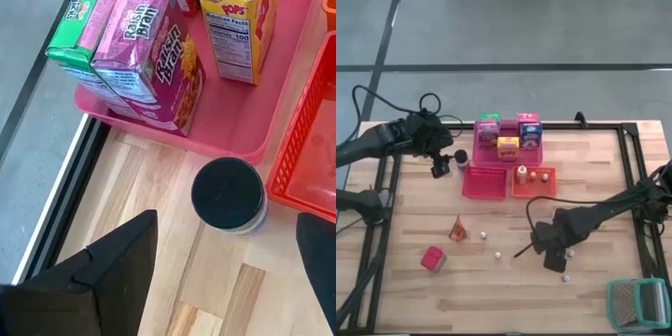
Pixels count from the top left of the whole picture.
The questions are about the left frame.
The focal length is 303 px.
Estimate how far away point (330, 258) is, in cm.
8.4
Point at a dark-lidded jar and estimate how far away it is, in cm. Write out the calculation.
Location: (227, 194)
Endpoints: (191, 196), (265, 196)
Apparent size = 265 - 191 = 74 px
True size ≈ 4.4 cm
Depth = focal length × true size / apparent size = 303 × 4.4 / 74 = 18.0 cm
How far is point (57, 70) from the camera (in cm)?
143.4
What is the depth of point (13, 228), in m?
1.275
